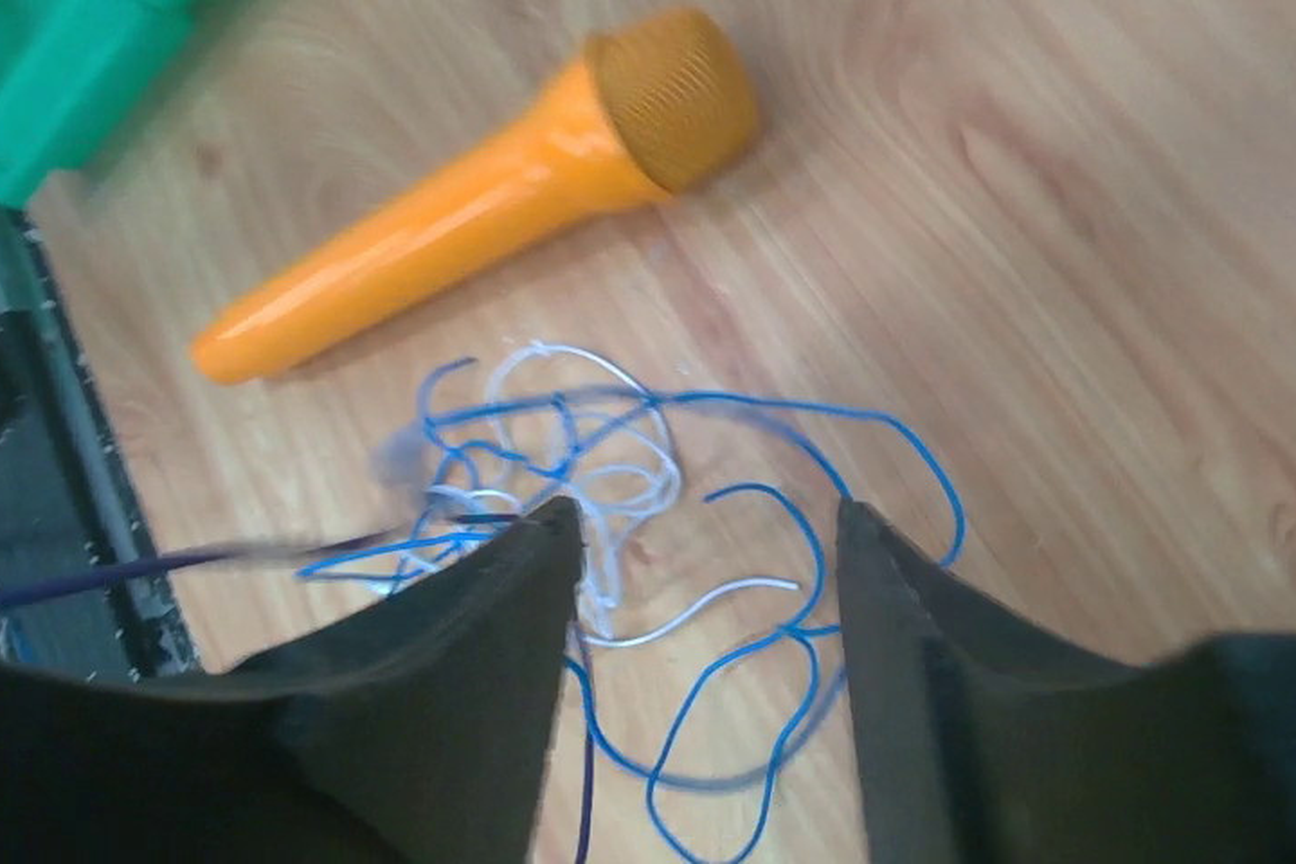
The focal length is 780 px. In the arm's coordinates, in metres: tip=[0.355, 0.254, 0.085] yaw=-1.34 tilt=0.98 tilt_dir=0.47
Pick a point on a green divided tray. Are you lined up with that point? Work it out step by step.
Green divided tray: at (72, 54)
Going straight down, the gripper lands at: (808, 505)
Gap right in the picture ≈ -0.295 m
Gap up in the picture ≈ 0.181 m
Picture right, in the arm's axes = (cos(yaw), sin(yaw)) = (cos(-1.34), sin(-1.34)) = (0.229, -0.973)
Picture up, in the arm's axes = (-sin(yaw), cos(yaw)) = (0.973, 0.229)
Move = gap right · picture right + gap up · picture up = -0.295 · (0.229, -0.973) + 0.181 · (0.973, 0.229) = (0.109, 0.328) m
Goal = tip + move = (0.355, 0.254) + (0.109, 0.328) = (0.464, 0.582) m
Distance to move = √(0.109² + 0.328²) = 0.346 m
Lined up (within 0.02 m)? 0.346 ≥ 0.02, so no
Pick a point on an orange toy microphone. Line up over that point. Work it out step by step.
Orange toy microphone: at (639, 121)
Going straight down, the gripper lands at: (808, 505)
Gap right in the picture ≈ -0.033 m
Gap up in the picture ≈ 0.101 m
Picture right, in the arm's axes = (cos(yaw), sin(yaw)) = (cos(-1.34), sin(-1.34)) = (0.229, -0.973)
Picture up, in the arm's axes = (-sin(yaw), cos(yaw)) = (0.973, 0.229)
Move = gap right · picture right + gap up · picture up = -0.033 · (0.229, -0.973) + 0.101 · (0.973, 0.229) = (0.091, 0.055) m
Goal = tip + move = (0.355, 0.254) + (0.091, 0.055) = (0.446, 0.309) m
Distance to move = √(0.091² + 0.055²) = 0.106 m
Lined up to begin with (within 0.02 m)? 0.106 ≥ 0.02, so no
